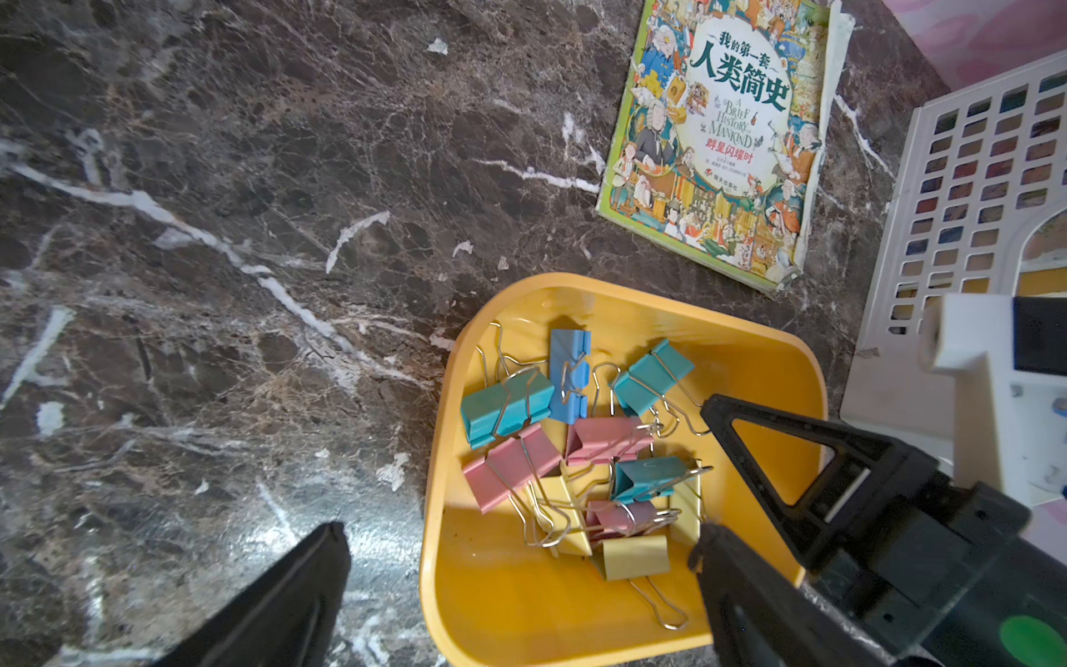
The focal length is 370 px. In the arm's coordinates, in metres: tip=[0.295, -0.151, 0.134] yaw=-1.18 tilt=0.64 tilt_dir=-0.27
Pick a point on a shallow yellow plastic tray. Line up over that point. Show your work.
Shallow yellow plastic tray: pixel (517, 605)
Where the gripper would land: (429, 435)
Error right in the picture ≈ 0.036 m
Error up in the picture ≈ -0.075 m
Picture right, in the arm's axes = (cos(yaw), sin(yaw)) = (cos(-1.18), sin(-1.18)) = (0.381, -0.925)
Picture up, in the arm's axes = (-sin(yaw), cos(yaw)) = (0.925, 0.381)
Move = error right * picture right + error up * picture up = 0.036 * (0.381, -0.925) + (-0.075) * (0.925, 0.381) = (-0.056, -0.062) m
Target = tip + move = (0.295, -0.151) + (-0.056, -0.062) = (0.239, -0.213) m
Length of the move = sqrt((-0.056)^2 + (-0.062)^2) = 0.084 m
Already lined up (within 0.02 m)? 0.084 >= 0.02, so no
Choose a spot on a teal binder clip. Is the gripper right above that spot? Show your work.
Teal binder clip: pixel (642, 385)
Where the gripper would land: (429, 435)
Error right in the picture ≈ 0.128 m
Error up in the picture ≈ 0.022 m
Picture right, in the arm's axes = (cos(yaw), sin(yaw)) = (cos(-1.18), sin(-1.18)) = (0.381, -0.925)
Picture up, in the arm's axes = (-sin(yaw), cos(yaw)) = (0.925, 0.381)
Move = error right * picture right + error up * picture up = 0.128 * (0.381, -0.925) + 0.022 * (0.925, 0.381) = (0.069, -0.110) m
Target = tip + move = (0.295, -0.151) + (0.069, -0.110) = (0.364, -0.261) m
Length of the move = sqrt(0.069^2 + (-0.110)^2) = 0.130 m
Lined up (within 0.02 m)? 0.130 >= 0.02, so no
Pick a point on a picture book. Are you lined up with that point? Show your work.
Picture book: pixel (735, 65)
Where the gripper would land: (429, 435)
Error right in the picture ≈ 0.222 m
Error up in the picture ≈ 0.242 m
Picture right, in the arm's axes = (cos(yaw), sin(yaw)) = (cos(-1.18), sin(-1.18)) = (0.381, -0.925)
Picture up, in the arm's axes = (-sin(yaw), cos(yaw)) = (0.925, 0.381)
Move = error right * picture right + error up * picture up = 0.222 * (0.381, -0.925) + 0.242 * (0.925, 0.381) = (0.308, -0.113) m
Target = tip + move = (0.295, -0.151) + (0.308, -0.113) = (0.603, -0.264) m
Length of the move = sqrt(0.308^2 + (-0.113)^2) = 0.328 m
Lined up (within 0.02 m)? 0.328 >= 0.02, so no
